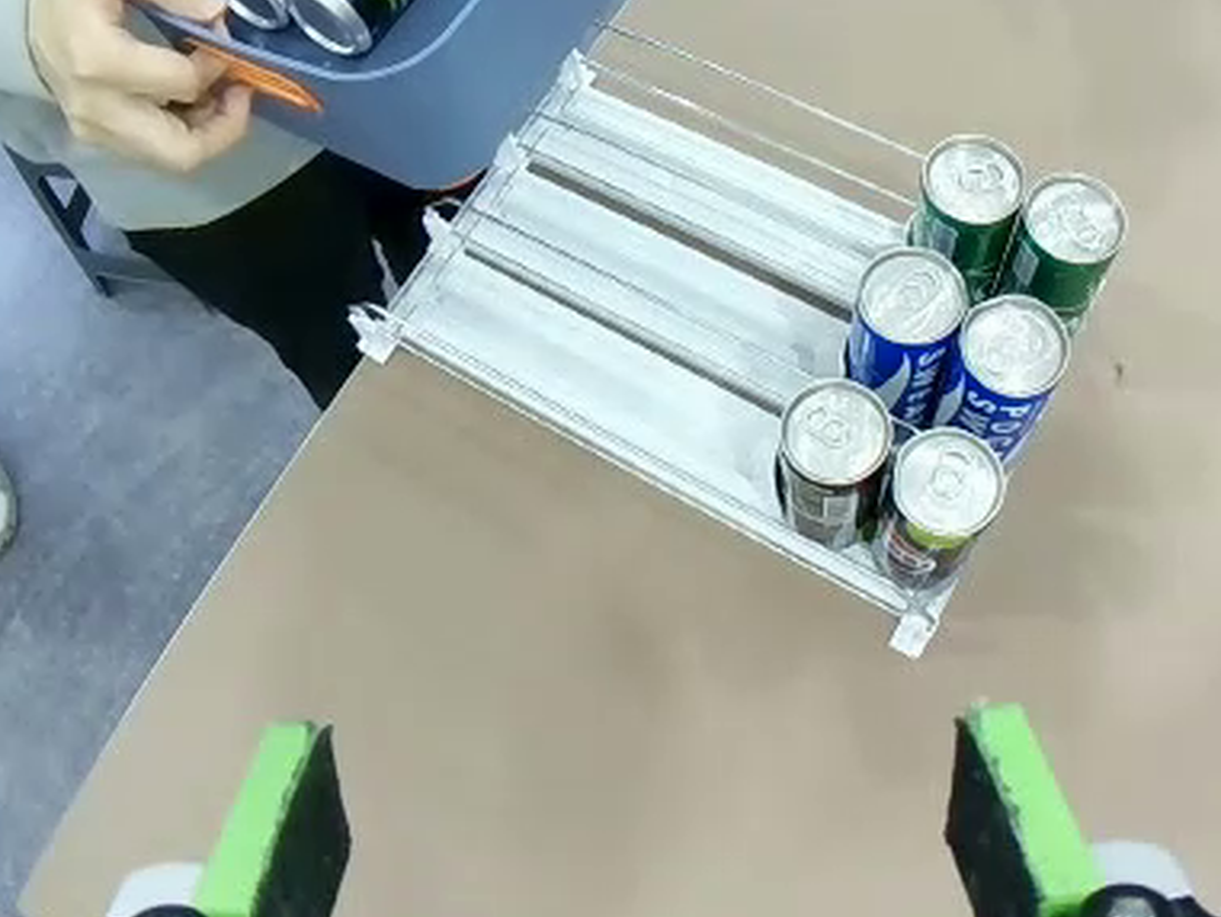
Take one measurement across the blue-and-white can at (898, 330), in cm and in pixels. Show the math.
True size ≈ 4.7 cm
Opposite edges: (854, 317), (952, 347)
Apparent size = sqrt((952 - 854)^2 + (347 - 317)^2) = 102 px
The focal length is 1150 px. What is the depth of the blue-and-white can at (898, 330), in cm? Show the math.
Depth = focal length * true size / apparent size = 1150 * 4.7 / 102 = 53.0 cm
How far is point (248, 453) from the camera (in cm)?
166.1
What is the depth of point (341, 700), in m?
0.617
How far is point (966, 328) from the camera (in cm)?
51.4
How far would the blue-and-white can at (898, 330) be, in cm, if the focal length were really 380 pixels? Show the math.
Depth = focal length * true size / apparent size = 380 * 4.7 / 102 = 17.5 cm
